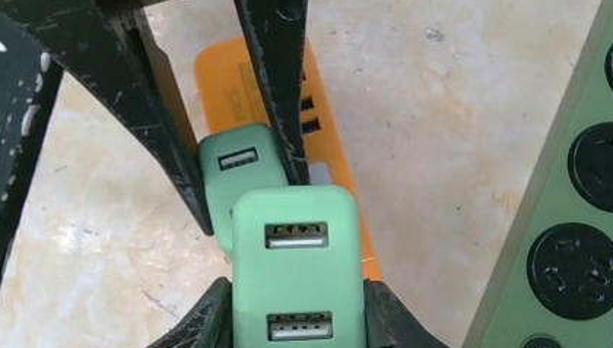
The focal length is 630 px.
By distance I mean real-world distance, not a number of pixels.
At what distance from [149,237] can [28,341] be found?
0.07 meters

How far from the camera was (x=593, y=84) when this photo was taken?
0.25 m

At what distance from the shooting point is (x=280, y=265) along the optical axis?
12.1 cm

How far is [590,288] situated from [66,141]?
0.23m

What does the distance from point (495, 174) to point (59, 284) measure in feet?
0.63

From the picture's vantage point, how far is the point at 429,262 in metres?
0.26

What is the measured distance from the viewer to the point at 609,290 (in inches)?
8.91

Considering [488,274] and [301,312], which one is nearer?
[301,312]

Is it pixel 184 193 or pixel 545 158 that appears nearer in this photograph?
pixel 184 193

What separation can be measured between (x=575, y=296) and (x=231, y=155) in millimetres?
135

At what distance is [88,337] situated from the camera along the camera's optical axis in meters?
0.26

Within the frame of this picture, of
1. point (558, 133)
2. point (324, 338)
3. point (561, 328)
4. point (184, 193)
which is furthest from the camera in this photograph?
point (558, 133)

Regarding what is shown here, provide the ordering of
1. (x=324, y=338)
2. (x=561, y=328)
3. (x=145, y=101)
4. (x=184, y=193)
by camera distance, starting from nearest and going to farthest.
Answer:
1. (x=324, y=338)
2. (x=145, y=101)
3. (x=184, y=193)
4. (x=561, y=328)

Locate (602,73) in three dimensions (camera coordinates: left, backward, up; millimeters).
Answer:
(-120, -254, 40)

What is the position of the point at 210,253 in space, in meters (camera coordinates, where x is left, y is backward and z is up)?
(0.040, -0.268, -0.034)

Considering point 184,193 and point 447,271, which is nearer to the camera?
point 184,193

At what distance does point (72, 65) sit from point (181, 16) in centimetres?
15.0

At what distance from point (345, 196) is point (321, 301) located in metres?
0.02

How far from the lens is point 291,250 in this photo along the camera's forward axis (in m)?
0.12

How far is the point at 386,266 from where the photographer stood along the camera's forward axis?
263mm

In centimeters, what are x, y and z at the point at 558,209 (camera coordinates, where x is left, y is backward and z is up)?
(-9.7, -23.8, -1.4)

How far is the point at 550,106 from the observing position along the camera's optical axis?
281mm

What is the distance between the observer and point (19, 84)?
29.2 cm
